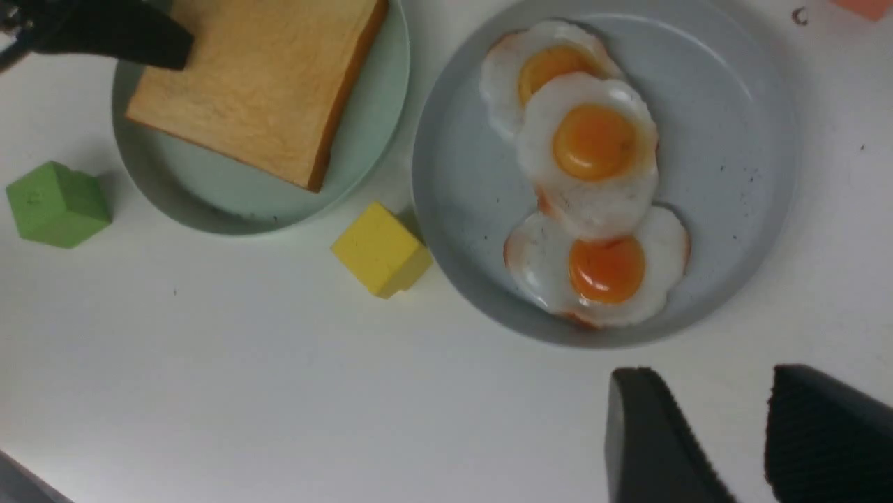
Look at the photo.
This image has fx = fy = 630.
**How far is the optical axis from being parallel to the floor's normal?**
17°

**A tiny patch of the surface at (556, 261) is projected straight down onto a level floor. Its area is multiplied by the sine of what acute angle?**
86°

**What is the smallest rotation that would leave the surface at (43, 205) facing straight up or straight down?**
1°

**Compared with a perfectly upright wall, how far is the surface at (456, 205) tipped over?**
83°

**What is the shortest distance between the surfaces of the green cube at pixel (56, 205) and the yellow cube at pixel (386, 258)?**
158 mm

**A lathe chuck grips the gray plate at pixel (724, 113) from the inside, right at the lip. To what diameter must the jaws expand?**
184 mm

